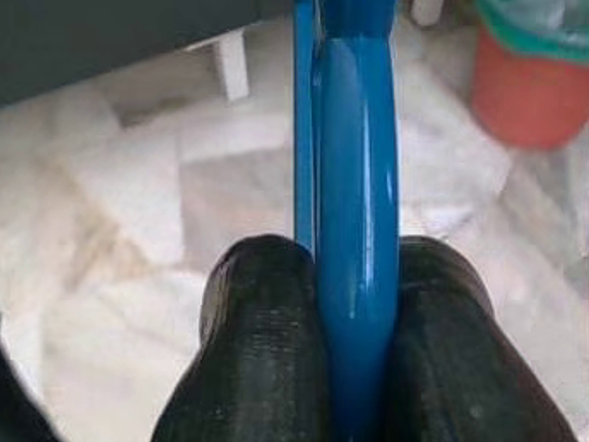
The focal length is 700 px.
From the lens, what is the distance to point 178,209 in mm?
1076

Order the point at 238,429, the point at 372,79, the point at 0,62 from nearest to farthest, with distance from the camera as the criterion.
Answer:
the point at 238,429
the point at 372,79
the point at 0,62

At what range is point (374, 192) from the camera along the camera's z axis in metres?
0.077

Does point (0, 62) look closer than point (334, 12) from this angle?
No

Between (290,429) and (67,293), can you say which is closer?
(290,429)

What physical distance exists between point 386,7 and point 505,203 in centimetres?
103.6

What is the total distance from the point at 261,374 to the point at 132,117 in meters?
1.169

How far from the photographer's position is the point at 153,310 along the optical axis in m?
0.985

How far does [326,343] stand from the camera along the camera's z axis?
0.071 metres

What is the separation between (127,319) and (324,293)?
3.093 feet

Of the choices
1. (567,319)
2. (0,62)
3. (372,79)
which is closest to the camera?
(372,79)

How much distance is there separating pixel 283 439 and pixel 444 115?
3.790 ft

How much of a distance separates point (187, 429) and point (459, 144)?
1.119 meters

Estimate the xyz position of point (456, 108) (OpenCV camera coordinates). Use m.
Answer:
(0.272, -0.187, 1.178)

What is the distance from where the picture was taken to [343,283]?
2.91 inches

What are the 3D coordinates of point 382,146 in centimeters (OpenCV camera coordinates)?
(1.0, -0.8, 7.9)

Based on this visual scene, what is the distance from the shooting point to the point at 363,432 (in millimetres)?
72

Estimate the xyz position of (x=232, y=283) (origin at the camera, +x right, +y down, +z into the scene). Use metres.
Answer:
(-0.007, 0.007, 0.078)

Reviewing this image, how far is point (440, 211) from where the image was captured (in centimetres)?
106.3

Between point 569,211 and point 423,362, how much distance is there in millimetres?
1070

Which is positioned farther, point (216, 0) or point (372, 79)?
point (216, 0)

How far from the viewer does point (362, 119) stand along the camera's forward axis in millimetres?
79

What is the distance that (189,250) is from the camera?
1036 mm
